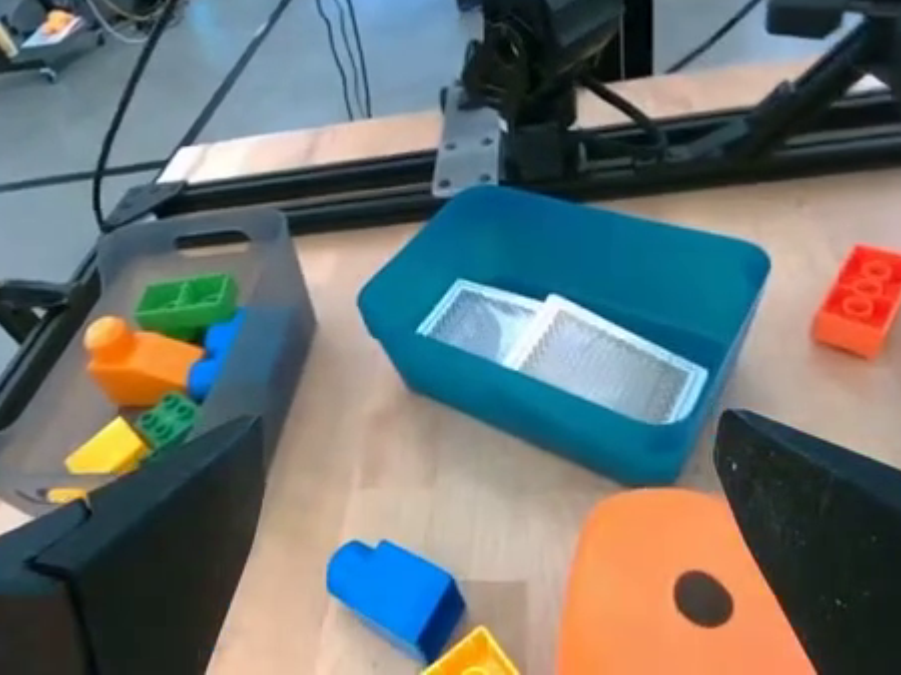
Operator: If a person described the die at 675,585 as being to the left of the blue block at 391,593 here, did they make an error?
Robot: yes
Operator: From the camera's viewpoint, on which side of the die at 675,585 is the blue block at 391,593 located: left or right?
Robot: left
